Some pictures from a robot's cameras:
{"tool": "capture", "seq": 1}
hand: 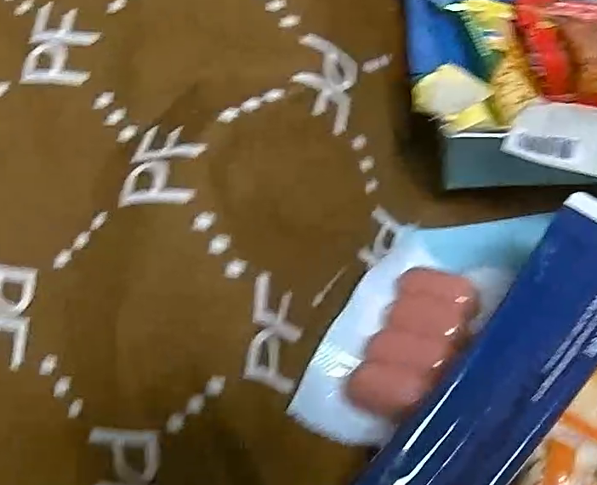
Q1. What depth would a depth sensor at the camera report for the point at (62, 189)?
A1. Around 0.213 m

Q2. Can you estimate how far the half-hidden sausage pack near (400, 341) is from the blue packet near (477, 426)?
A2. Around 0.047 m

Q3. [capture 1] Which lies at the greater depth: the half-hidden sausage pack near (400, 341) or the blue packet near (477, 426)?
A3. The half-hidden sausage pack

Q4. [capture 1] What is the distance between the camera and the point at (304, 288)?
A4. Around 0.211 m

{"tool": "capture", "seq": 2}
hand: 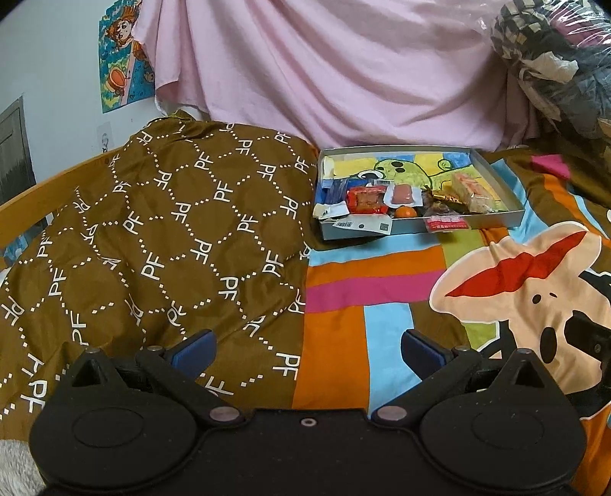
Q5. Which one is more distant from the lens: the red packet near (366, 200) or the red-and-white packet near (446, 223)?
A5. The red packet

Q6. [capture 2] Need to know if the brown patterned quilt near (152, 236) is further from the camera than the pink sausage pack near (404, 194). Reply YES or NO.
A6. NO

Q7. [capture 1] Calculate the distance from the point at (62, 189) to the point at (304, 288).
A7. Around 0.092 m

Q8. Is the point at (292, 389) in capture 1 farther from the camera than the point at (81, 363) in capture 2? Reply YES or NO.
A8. YES

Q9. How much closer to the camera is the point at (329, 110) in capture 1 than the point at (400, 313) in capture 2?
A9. 0.107 m

